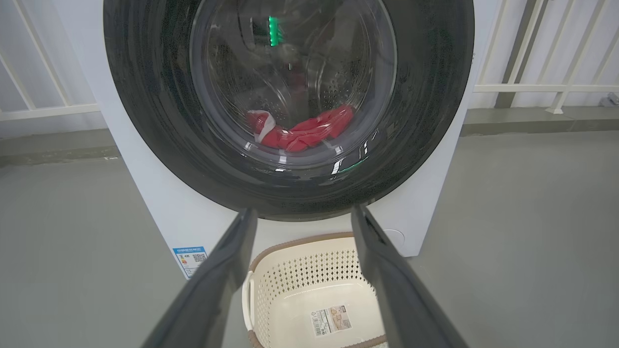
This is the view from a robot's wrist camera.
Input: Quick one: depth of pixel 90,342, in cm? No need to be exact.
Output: 46 cm.
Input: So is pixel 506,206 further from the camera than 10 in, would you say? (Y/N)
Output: Y.
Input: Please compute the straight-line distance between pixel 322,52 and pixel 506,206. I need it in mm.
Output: 779 mm.
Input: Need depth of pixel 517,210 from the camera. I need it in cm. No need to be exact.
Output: 75 cm.
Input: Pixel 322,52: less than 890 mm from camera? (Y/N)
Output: Y.
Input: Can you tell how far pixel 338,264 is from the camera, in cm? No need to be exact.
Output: 55 cm.
